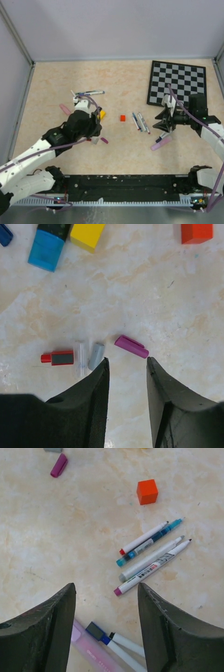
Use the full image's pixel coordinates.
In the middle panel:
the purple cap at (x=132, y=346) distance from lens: 9.1 inches
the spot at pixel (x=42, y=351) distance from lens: 8.9 inches
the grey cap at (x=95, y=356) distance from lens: 8.9 inches
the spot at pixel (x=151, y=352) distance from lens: 9.7 inches
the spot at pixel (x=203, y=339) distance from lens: 10.0 inches
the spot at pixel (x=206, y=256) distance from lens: 9.3 inches
